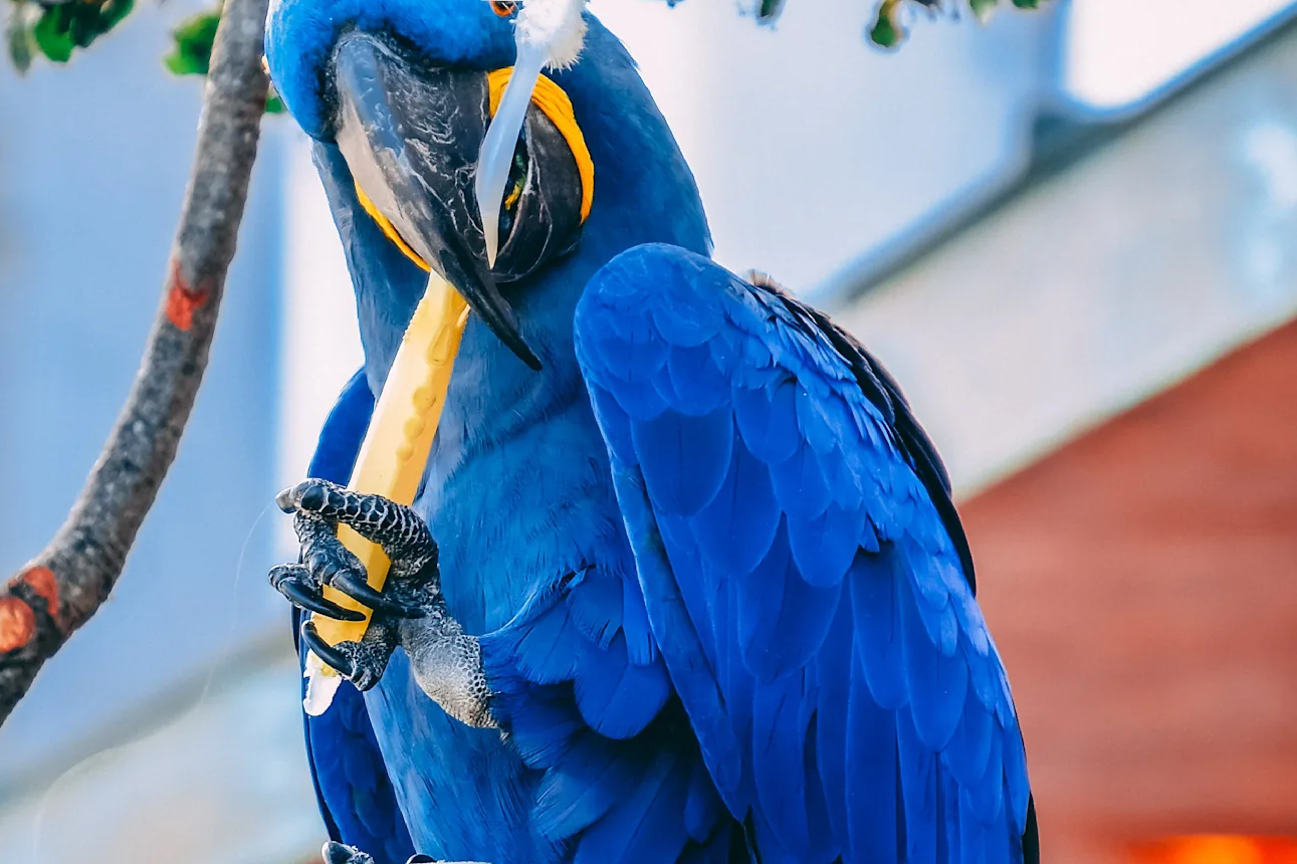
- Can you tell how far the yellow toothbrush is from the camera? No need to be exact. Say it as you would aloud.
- nineteen inches
